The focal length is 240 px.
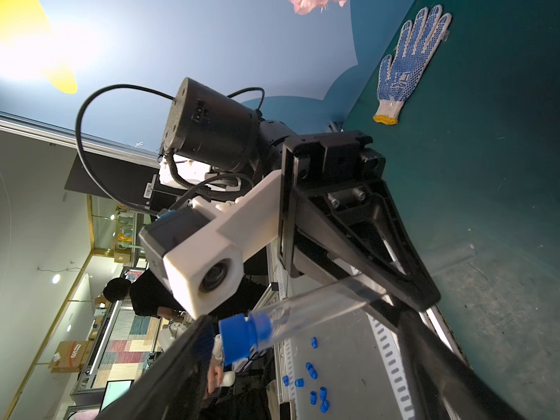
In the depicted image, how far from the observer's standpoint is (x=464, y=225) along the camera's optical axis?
308 millimetres

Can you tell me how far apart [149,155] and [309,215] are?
0.812 meters

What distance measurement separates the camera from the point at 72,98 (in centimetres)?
64.9

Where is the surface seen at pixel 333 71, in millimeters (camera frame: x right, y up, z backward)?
(141, 339, -591)

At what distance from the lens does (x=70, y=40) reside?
54.9 centimetres

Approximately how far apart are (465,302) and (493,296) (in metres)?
0.034

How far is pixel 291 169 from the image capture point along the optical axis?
149 mm

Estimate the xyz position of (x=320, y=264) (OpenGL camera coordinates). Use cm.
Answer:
(2.7, -3.2, -15.2)

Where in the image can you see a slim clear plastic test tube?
[323,300]

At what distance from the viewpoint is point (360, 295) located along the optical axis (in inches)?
4.69

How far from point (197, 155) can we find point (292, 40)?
49.8 cm

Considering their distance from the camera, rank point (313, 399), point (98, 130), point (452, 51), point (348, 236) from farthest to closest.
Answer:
1. point (98, 130)
2. point (313, 399)
3. point (452, 51)
4. point (348, 236)

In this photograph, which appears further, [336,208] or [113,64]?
[113,64]

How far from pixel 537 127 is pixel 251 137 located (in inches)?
13.07

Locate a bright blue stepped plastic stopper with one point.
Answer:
(244, 336)

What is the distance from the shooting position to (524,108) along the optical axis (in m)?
0.260

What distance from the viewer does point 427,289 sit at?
0.359 feet

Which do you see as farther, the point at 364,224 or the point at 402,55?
the point at 402,55

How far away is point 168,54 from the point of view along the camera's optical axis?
56.7cm
